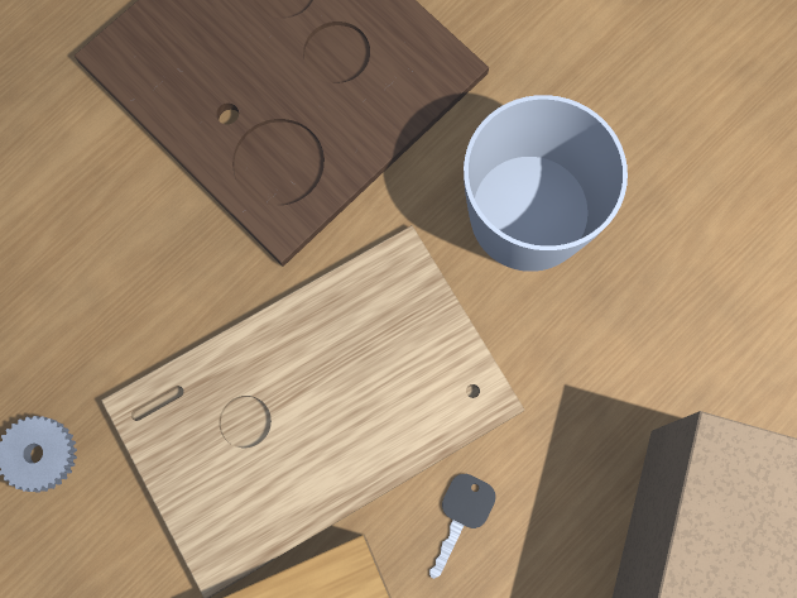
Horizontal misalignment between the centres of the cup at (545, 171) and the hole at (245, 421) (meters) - 0.18 m
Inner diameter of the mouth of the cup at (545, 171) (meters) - 0.07 m
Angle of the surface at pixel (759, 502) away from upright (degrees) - 90°
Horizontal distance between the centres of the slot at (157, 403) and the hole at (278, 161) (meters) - 0.14 m
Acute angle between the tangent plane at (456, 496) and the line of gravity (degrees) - 90°
